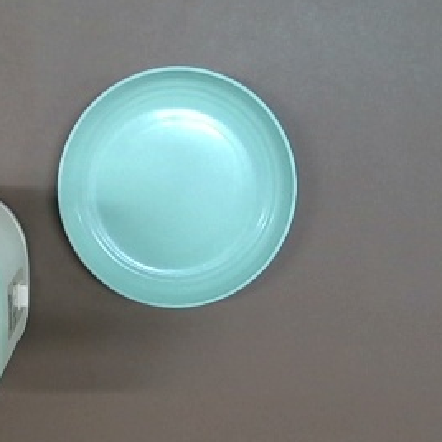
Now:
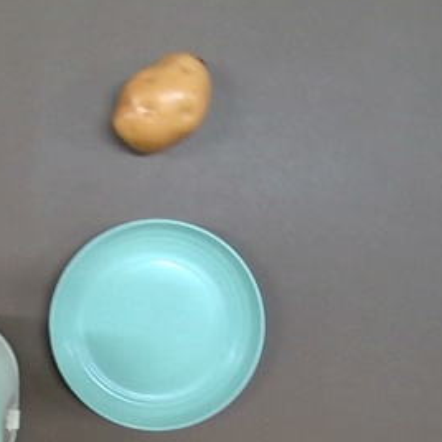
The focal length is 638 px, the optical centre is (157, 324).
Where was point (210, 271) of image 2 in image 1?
[235, 127]
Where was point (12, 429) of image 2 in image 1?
[21, 307]
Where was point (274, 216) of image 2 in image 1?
[309, 61]
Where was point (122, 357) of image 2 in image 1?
[139, 228]
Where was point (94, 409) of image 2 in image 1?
[110, 286]
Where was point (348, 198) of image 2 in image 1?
[396, 36]
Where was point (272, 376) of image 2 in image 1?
[305, 247]
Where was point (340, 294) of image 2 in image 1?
[383, 151]
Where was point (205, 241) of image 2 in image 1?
[229, 92]
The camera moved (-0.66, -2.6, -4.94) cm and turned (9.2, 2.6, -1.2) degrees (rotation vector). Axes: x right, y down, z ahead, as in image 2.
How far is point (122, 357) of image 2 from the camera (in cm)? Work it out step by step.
Match in image 1: (139, 228)
Lens distortion: small
Without the rotation = (139, 228) rotated by (-9.2, -2.6, 1.2) degrees = (111, 330)
Shift in y = 330 − 357 = -27 px
Pixels from centre = 330 − 324 = 6 px
Depth = (focal length × move down − pixels from centre × move ahead) ÷ shift = (638 × (-2.6) − 6 × (-4.94)) ÷ (-27) = (-1658.8 − (-29.64)) ÷ (-27) = -1629.16 ÷ (-27) = 60.3 cm
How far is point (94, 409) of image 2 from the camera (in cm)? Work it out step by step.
Match in image 1: (110, 286)
Lens distortion: small
Without the rotation = (110, 286) rotated by (-9.2, -2.6, 1.2) degrees = (80, 387)
Shift in y = 387 − 409 = -22 px
Pixels from centre = 387 − 324 = 63 px
Depth = (focal length × move down − pixels from centre × move ahead) ÷ shift = (638 × (-2.6) − 63 × (-4.94)) ÷ (-22) = (-1658.8 − (-311.22)) ÷ (-22) = -1347.58 ÷ (-22) = 61.3 cm
